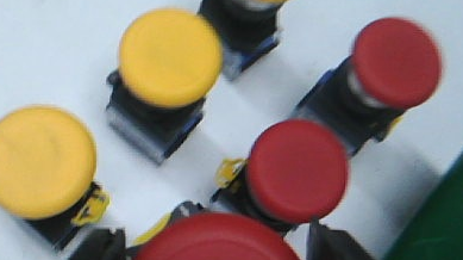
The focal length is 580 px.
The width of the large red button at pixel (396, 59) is 0.037 meters.
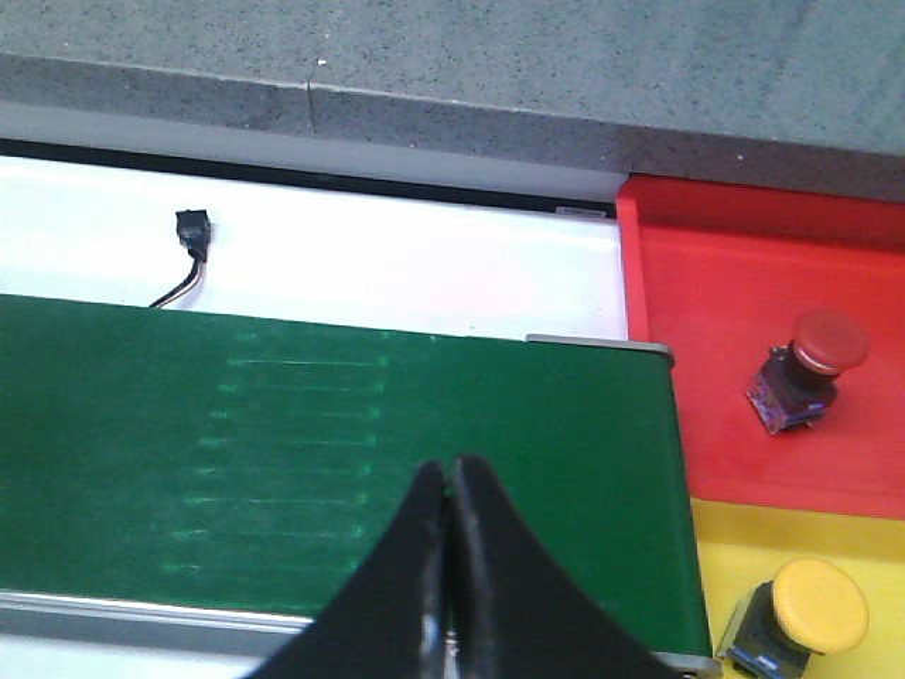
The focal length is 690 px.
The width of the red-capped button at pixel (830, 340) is 0.038 meters.
